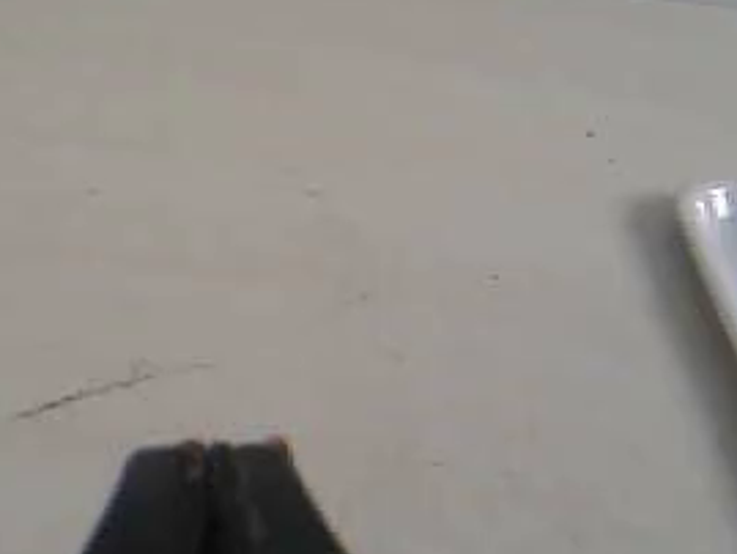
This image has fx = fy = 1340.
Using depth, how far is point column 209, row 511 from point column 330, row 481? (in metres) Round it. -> Around 0.28 metres
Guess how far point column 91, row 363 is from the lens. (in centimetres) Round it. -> Around 40 centimetres
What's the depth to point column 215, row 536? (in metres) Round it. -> Around 0.10 metres
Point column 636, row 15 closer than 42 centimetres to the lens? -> No
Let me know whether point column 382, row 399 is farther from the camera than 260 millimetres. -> Yes
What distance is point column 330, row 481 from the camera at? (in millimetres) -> Around 381 millimetres
